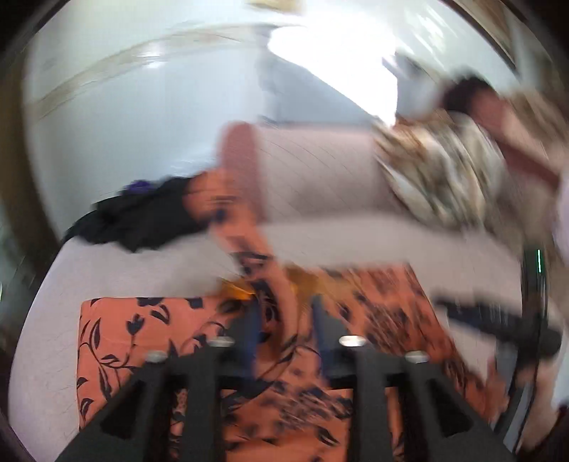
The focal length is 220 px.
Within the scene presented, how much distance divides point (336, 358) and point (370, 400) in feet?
0.081

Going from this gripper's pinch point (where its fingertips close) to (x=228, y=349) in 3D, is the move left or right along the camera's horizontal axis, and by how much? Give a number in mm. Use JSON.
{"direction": "left", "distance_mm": 21}

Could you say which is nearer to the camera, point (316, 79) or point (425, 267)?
point (425, 267)

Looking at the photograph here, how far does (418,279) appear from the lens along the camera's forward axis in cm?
31.6

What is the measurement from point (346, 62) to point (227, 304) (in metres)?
0.739

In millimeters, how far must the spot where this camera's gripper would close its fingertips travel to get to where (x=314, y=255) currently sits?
247

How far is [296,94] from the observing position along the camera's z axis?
1.703 feet

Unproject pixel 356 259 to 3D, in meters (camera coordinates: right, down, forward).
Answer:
(0.126, 0.029, 0.360)

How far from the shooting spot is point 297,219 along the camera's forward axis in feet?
1.567

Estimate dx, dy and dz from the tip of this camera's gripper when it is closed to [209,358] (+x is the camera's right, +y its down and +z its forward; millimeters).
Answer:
(-26, 7, -63)

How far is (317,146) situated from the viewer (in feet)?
1.633

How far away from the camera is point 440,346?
19.7 cm

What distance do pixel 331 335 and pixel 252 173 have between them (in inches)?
18.10

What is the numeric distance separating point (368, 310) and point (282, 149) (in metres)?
0.402

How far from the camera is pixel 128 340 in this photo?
185mm

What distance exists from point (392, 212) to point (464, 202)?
8.63 inches

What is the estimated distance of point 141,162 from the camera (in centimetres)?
62.6

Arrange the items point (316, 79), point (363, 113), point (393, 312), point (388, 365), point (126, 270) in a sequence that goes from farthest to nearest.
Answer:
1. point (363, 113)
2. point (316, 79)
3. point (126, 270)
4. point (393, 312)
5. point (388, 365)

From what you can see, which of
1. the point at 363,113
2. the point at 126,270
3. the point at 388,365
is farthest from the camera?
the point at 363,113

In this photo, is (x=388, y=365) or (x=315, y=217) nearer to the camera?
(x=388, y=365)

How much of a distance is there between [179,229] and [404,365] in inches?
16.68

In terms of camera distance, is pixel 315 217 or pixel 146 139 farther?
pixel 146 139

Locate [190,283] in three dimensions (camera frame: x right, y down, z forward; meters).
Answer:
(-0.144, 0.062, 0.310)

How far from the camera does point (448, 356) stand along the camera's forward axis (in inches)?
7.25

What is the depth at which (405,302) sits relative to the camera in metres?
0.256

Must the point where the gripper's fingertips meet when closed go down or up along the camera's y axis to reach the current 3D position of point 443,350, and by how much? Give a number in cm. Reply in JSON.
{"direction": "down", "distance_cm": 10.0}

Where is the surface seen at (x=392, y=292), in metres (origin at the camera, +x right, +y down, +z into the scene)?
(0.155, 0.070, 0.274)
